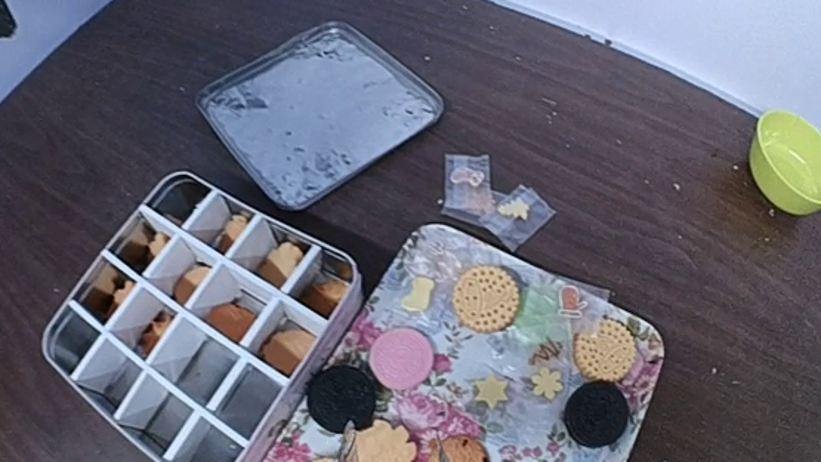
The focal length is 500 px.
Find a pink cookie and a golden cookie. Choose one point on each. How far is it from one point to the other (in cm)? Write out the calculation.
Pink cookie: pixel (401, 351), depth: about 34.1 cm
Golden cookie: pixel (487, 298), depth: about 34.3 cm
Difference in the image plane: about 7.0 cm
Depth difference = 34.3 - 34.1 = 0.2 cm
Straight-line distance = sqrt(difference in the image plane^2 + depth difference^2) = sqrt(7.0^2 + 0.2^2) = 7.0 cm
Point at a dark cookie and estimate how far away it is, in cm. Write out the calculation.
Location: (342, 394)
Opposite edges: (308, 399), (374, 399)
Size in the image = 374 - 308 = 66 px
Physical size: about 4.3 cm
Distance from the camera = focal length * physical size / size in the image = 500 * 4.3 / 66 = 32.6 cm
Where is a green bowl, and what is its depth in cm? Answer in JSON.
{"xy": [793, 159], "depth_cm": 39.0}
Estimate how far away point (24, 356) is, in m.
0.362
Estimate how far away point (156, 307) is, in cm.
35.4
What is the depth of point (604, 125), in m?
0.443
